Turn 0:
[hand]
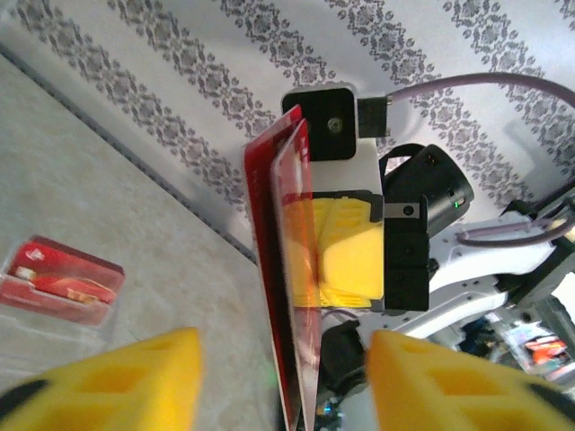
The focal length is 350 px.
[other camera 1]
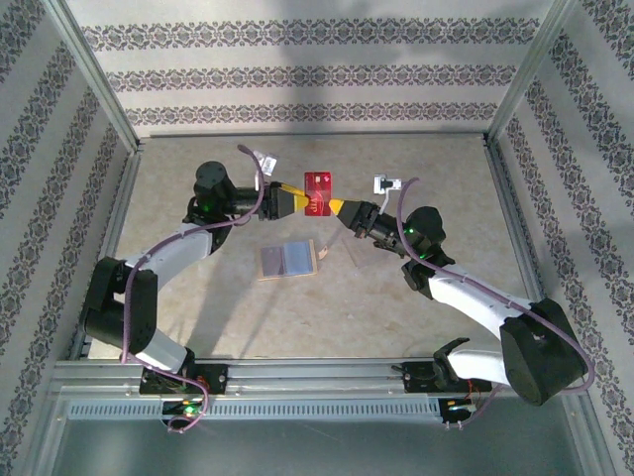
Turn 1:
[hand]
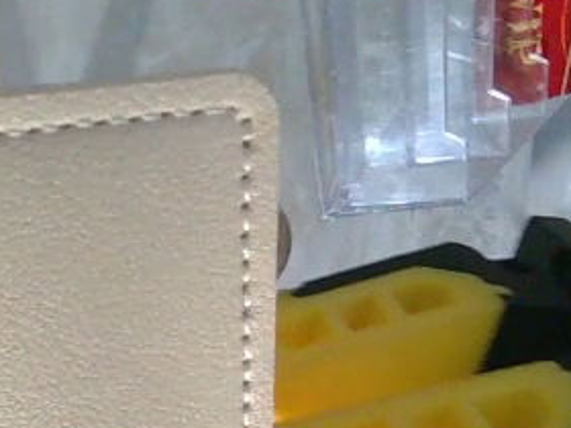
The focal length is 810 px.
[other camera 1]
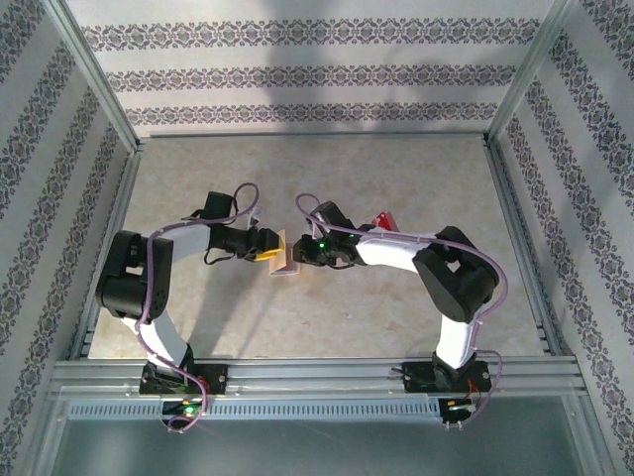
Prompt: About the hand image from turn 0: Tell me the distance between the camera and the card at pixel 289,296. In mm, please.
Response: 86 mm

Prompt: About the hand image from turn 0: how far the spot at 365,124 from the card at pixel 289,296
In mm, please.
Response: 146 mm

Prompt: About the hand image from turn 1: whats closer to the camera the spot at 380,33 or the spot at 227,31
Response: The spot at 227,31

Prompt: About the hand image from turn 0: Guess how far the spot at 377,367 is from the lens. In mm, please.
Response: 87 mm

